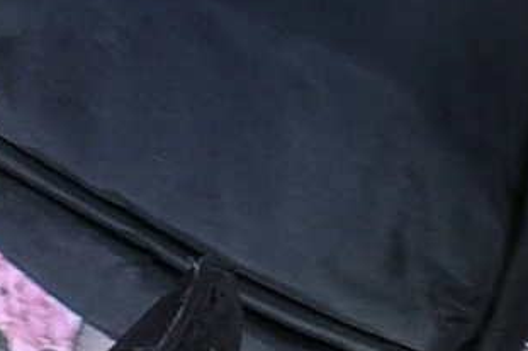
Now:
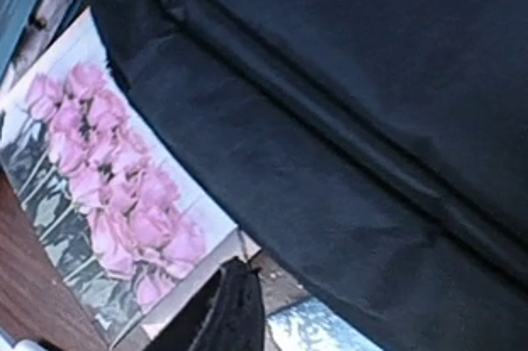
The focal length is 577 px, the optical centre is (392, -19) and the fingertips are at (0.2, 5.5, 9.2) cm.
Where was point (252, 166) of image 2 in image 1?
[42, 248]
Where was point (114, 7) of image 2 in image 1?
out of view
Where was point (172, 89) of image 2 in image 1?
out of view
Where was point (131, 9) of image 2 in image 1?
out of view
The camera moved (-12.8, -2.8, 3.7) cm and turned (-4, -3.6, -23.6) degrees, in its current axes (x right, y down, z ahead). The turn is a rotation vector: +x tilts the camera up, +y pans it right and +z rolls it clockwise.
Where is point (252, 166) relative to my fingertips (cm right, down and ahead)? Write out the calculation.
In image 1: (42, 248)
Lens distortion: too large to triangulate
Depth by eye: about 18.5 cm
Right of the camera: about -4.7 cm
Down from the camera: about 6.3 cm
From the fingertips = (right, down, depth) - fingertips = (-4.7, 6.3, 18.5) - (0.2, 5.5, 9.2) = (-4.9, 0.8, 9.3) cm
Between the fingers? no
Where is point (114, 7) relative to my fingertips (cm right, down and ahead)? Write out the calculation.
In image 1: out of view, so can't triangulate
Depth by eye: about 22.6 cm
Right of the camera: about -11.8 cm
Down from the camera: about 1.1 cm
From the fingertips = (right, down, depth) - fingertips = (-11.8, 1.1, 22.6) - (0.2, 5.5, 9.2) = (-12.0, -4.4, 13.4) cm
Between the fingers? no
